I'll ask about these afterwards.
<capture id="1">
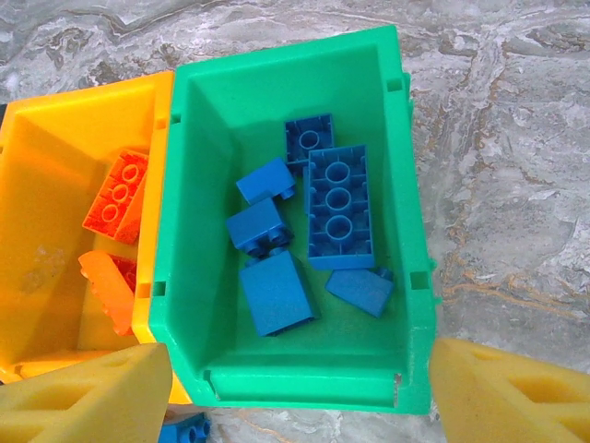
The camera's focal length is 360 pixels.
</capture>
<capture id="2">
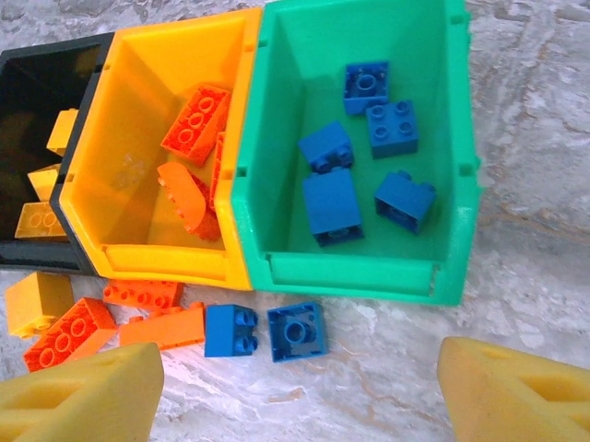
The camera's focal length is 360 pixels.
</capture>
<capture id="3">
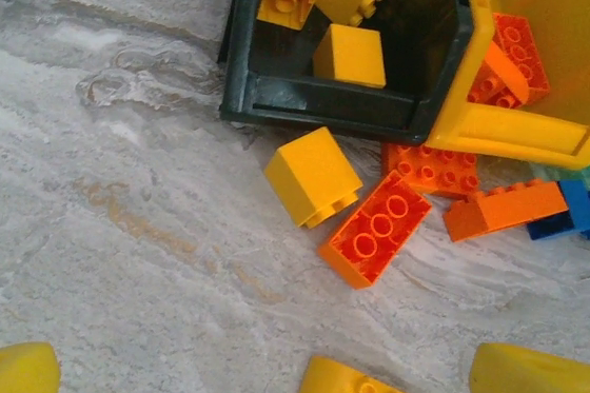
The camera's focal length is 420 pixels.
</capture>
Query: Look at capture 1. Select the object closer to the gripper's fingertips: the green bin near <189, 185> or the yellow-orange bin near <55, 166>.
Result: The green bin.
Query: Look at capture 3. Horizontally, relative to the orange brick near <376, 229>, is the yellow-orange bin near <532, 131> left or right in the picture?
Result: Right.
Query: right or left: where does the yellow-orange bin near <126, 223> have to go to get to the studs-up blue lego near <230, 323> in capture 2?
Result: Right.
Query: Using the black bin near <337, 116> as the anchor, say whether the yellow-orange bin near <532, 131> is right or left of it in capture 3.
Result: Right.
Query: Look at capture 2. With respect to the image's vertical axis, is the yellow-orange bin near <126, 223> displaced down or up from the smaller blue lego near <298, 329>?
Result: Up.
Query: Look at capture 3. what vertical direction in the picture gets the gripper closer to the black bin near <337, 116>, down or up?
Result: Up.
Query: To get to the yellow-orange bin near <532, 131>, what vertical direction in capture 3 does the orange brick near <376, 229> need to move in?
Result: Up.
